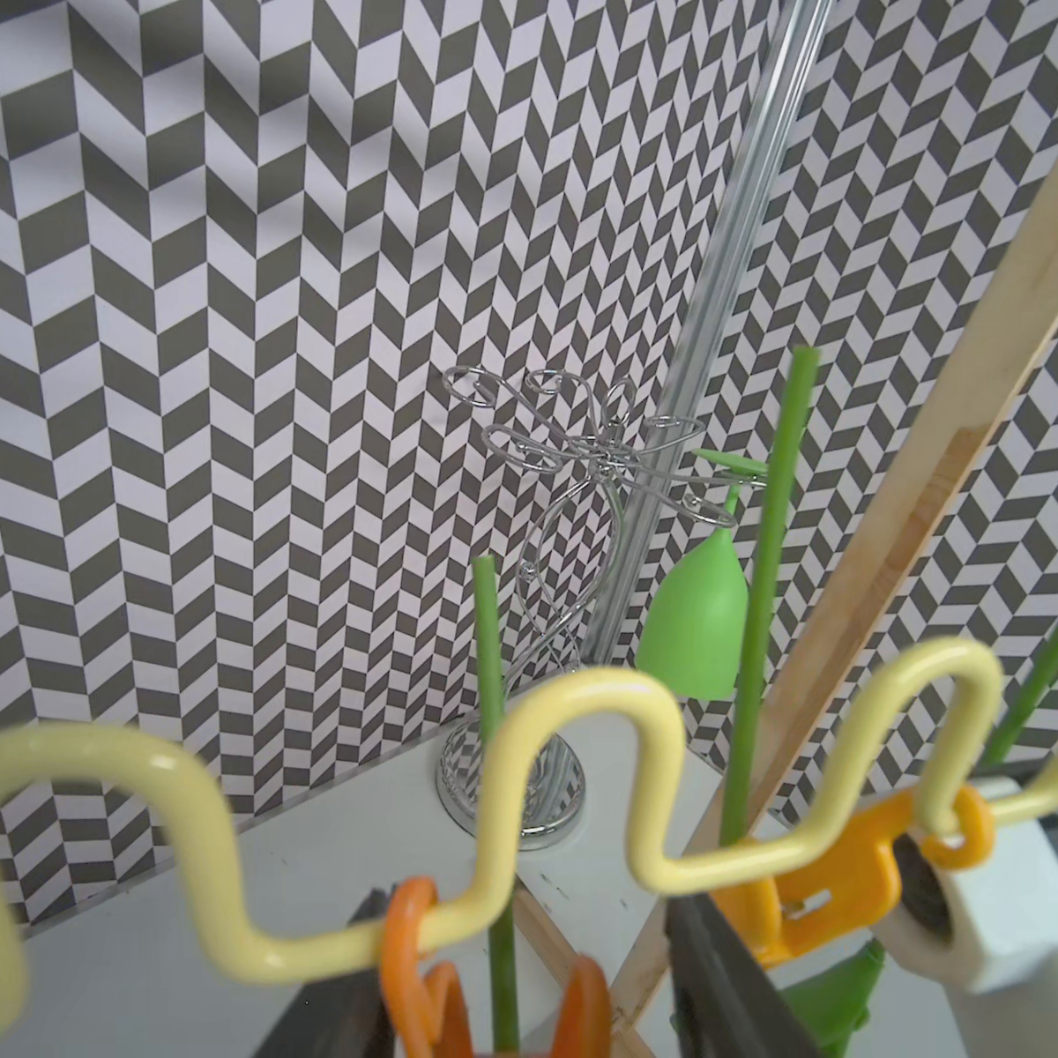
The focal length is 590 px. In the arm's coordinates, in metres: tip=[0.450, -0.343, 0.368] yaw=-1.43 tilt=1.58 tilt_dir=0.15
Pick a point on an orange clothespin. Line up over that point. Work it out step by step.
Orange clothespin: at (422, 994)
Spot straight below the gripper: (504, 908)
Offset right in the image ≈ -0.013 m
Offset up in the image ≈ -0.019 m
Image right, in the arm's axes = (cos(yaw), sin(yaw)) = (cos(-1.43), sin(-1.43)) = (0.140, -0.990)
Image up, in the arm's axes = (-sin(yaw), cos(yaw)) = (0.990, 0.140)
Move = offset right × image right + offset up × image up = -0.013 × (0.140, -0.990) + (-0.019) × (0.990, 0.140) = (-0.021, 0.010) m
Goal = tip + move = (0.450, -0.343) + (-0.021, 0.010) = (0.429, -0.333) m
Distance to move = √((-0.021)² + 0.010²) = 0.023 m
Lined up before the move (within 0.02 m)? 0.023 ≥ 0.02, so no
